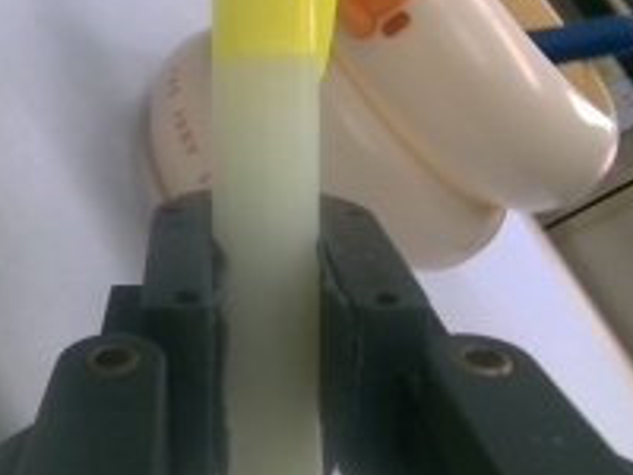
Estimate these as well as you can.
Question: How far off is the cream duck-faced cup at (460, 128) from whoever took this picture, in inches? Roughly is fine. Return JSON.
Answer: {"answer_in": 6}

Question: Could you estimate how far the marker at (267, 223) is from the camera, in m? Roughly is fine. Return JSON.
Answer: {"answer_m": 0.09}

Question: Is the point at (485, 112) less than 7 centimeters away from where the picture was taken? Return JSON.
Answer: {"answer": false}

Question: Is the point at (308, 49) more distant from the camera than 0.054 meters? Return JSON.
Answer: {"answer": true}

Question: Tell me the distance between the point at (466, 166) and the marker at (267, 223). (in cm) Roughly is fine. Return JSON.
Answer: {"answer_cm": 9}

